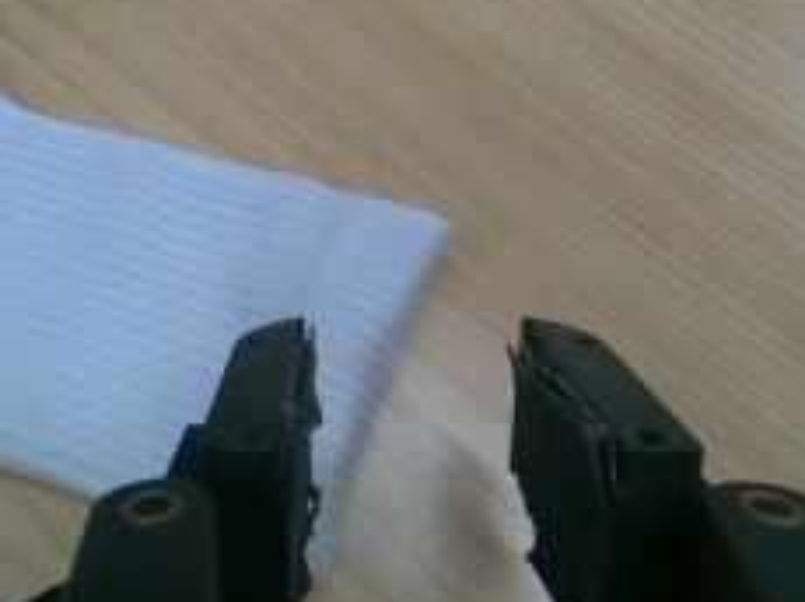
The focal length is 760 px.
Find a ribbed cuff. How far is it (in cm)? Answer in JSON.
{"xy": [96, 250], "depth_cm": 14.8}
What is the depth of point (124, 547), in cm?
6.3
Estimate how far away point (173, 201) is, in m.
0.149
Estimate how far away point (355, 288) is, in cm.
13.5
